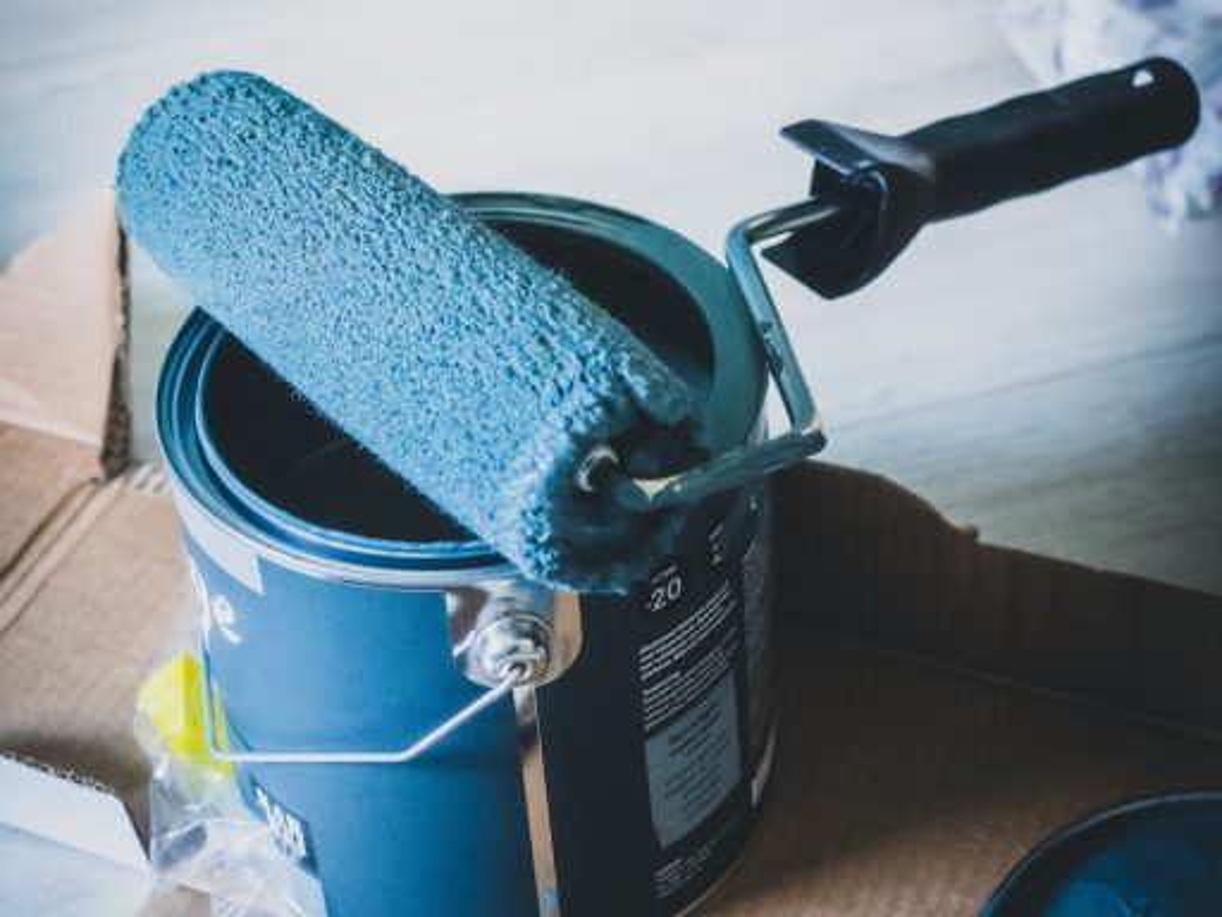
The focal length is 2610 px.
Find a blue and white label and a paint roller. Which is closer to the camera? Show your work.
Blue and white label: at (693, 762), depth ~ 75.3 cm
Paint roller: at (409, 325), depth ~ 66.3 cm
Compare the depths: 66.3 < 75.3
Closer: paint roller
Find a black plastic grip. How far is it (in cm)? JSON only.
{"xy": [1056, 134], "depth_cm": 79.0}
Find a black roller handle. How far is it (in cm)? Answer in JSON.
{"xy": [972, 163], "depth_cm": 77.4}
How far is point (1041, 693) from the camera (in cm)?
85.9
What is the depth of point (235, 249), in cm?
69.9
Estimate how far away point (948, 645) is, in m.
0.865
